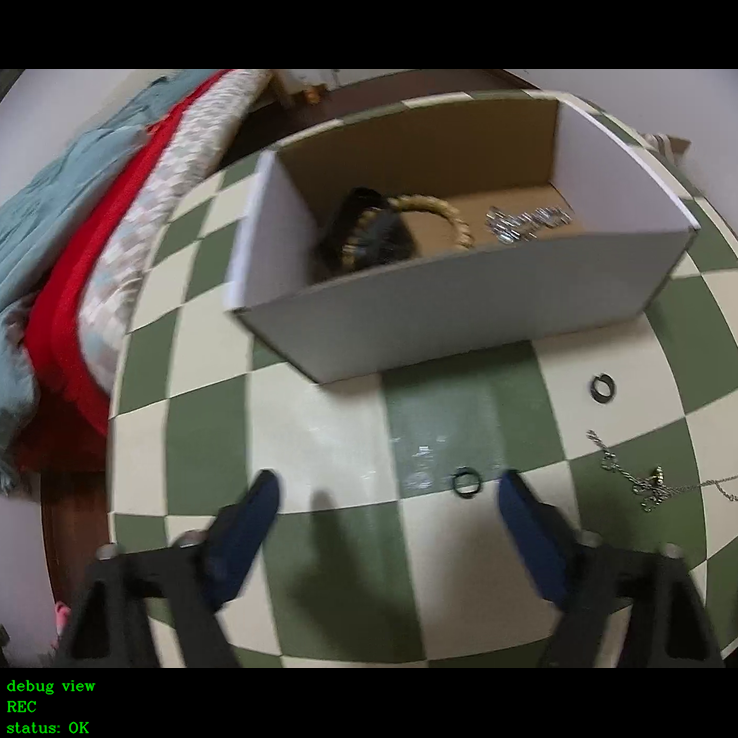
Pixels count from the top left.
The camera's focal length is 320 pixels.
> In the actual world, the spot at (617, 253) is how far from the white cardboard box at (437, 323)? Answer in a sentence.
Measured point to point, the spot at (617, 253) and the white cardboard box at (437, 323) are 7.5 cm apart.
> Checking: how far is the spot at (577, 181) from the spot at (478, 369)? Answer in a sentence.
In the real scene, the spot at (577, 181) and the spot at (478, 369) are separated by 13.9 cm, point to point.
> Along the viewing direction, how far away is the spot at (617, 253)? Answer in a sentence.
The z-distance from the camera to the spot at (617, 253) is 8.2 cm.
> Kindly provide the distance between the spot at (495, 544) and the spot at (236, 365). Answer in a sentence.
The spot at (495, 544) and the spot at (236, 365) are 16.9 cm apart.
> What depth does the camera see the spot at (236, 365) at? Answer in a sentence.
Measured from the camera, the spot at (236, 365) is 18.4 cm away.
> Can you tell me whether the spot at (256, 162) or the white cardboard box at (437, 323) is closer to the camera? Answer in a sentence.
In this photo, of the spot at (256, 162) and the white cardboard box at (437, 323), the one closer to the camera is the white cardboard box at (437, 323).
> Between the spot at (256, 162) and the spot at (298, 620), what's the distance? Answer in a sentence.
The Euclidean distance from the spot at (256, 162) to the spot at (298, 620) measures 41.3 cm.
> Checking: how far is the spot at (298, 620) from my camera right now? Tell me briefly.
The depth of the spot at (298, 620) is 11.8 cm.
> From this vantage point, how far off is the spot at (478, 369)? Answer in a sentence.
Looking through the camera, the spot at (478, 369) is about 14.2 cm away.
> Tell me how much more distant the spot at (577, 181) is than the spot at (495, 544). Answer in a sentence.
Along the optical axis, the spot at (577, 181) is offset behind the spot at (495, 544) by 2.9 cm.
